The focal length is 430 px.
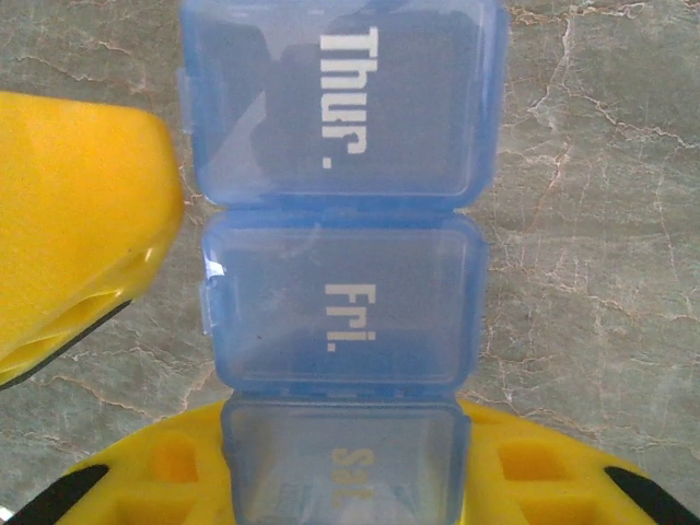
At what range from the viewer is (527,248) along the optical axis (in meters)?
0.185

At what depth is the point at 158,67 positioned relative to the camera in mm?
235

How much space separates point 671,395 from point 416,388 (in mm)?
163

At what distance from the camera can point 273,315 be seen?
0.063 m

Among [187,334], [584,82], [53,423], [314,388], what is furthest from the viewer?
[53,423]

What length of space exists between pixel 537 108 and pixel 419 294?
15.5 centimetres

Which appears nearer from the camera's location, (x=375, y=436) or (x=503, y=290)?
(x=375, y=436)

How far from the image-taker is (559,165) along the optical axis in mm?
179

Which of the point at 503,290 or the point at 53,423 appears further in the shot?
the point at 53,423

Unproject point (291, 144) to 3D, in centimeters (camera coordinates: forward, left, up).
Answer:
(5.6, 0.8, 1.5)

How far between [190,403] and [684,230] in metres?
0.250

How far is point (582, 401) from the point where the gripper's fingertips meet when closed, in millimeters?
133

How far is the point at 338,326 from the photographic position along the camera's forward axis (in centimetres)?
6.3

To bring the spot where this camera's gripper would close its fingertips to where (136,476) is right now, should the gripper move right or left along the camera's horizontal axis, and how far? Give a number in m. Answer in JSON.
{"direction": "left", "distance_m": 0.032}

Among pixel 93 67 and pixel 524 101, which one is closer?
pixel 524 101

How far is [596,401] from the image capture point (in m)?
0.179

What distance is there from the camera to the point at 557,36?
0.177m

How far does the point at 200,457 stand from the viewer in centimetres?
6.7

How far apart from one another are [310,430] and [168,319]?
0.648 ft

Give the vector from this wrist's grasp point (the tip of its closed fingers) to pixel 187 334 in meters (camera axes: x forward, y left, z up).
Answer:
(0.143, 0.093, -0.007)

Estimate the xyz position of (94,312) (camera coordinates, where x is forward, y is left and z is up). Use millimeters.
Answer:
(75, 46, -9)

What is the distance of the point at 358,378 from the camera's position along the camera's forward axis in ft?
0.215

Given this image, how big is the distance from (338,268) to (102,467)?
0.152ft

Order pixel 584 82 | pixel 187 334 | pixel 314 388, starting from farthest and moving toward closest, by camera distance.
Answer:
pixel 187 334, pixel 584 82, pixel 314 388

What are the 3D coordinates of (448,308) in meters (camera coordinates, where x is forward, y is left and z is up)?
(0.061, -0.013, -0.007)

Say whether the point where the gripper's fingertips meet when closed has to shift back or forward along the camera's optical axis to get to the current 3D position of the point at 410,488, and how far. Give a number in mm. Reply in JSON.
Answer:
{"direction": "back", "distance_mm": 23}
